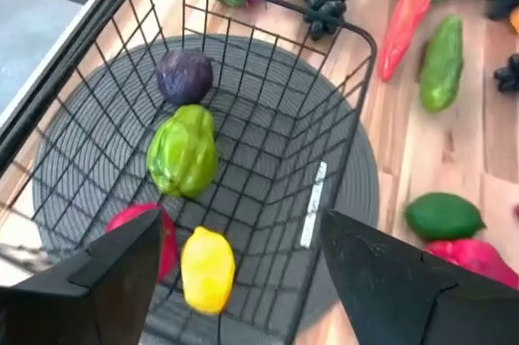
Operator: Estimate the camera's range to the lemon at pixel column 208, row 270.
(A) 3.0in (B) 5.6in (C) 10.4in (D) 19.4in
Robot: (C) 10.4in
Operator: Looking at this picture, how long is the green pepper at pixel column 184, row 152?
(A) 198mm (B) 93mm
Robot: (B) 93mm
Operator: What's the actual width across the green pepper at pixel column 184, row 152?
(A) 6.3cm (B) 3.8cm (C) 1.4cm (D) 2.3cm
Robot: (A) 6.3cm
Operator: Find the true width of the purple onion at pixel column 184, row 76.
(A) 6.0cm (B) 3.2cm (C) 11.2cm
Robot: (A) 6.0cm
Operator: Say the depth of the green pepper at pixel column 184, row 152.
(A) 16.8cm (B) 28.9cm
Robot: (B) 28.9cm
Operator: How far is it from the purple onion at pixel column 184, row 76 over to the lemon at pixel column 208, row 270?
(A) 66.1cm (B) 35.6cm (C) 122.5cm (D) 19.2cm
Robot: (D) 19.2cm
